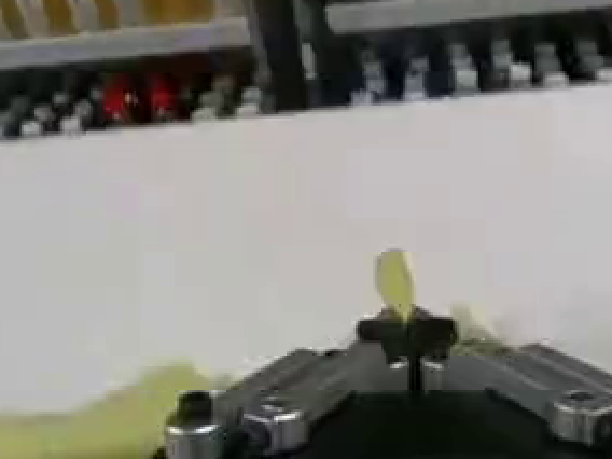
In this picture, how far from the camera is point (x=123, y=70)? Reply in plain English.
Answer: Seen from the camera, point (x=123, y=70) lies at a depth of 124.7 cm.
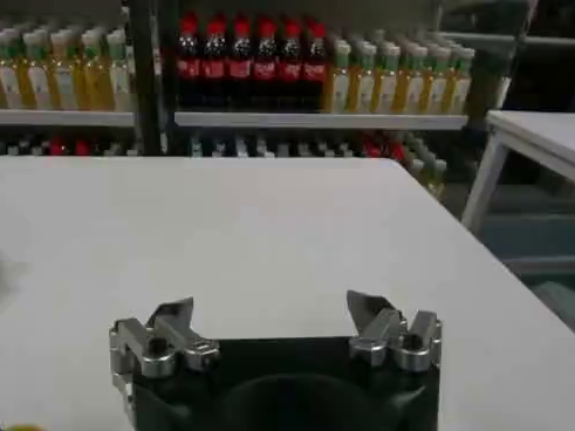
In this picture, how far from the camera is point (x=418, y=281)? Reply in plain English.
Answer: Seen from the camera, point (x=418, y=281) lies at a depth of 41.1 cm.
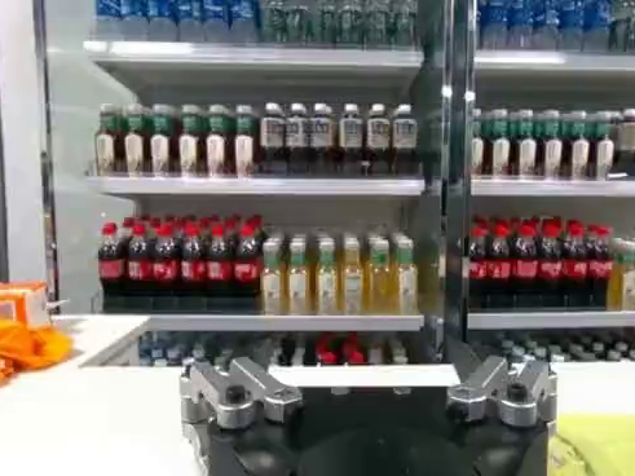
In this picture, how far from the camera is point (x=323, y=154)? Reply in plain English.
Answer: Seen from the camera, point (x=323, y=154) lies at a depth of 116.2 cm.
